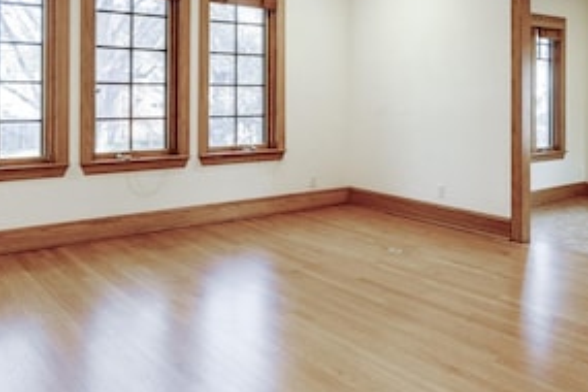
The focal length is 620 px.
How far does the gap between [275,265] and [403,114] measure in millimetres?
2382

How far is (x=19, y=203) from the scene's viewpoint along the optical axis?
5.44m

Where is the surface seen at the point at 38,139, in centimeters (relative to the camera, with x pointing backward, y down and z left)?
(-556, -51, 209)

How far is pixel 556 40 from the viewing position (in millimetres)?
7125

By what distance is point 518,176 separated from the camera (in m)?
5.19

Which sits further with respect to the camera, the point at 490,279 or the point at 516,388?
the point at 490,279

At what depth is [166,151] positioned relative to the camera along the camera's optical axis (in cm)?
613

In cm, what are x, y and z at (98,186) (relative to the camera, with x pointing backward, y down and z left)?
(-576, -12, 165)

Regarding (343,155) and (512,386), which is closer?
(512,386)

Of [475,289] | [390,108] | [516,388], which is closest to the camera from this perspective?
[516,388]

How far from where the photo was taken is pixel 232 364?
10.4 feet

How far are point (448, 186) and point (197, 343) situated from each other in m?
3.28

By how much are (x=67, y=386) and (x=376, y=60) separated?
4657mm

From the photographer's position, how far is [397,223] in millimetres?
6182

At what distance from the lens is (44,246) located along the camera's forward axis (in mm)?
5562

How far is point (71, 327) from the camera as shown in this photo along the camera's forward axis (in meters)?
3.77

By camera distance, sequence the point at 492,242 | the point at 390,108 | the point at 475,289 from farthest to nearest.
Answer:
the point at 390,108
the point at 492,242
the point at 475,289

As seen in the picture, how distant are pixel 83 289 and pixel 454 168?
3.32 m

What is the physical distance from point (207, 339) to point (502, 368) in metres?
1.52

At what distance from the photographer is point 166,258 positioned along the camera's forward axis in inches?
202

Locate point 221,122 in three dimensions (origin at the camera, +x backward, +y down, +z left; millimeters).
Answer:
(-6395, -757, 696)

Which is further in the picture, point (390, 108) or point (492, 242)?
point (390, 108)

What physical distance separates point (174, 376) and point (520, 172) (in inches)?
133
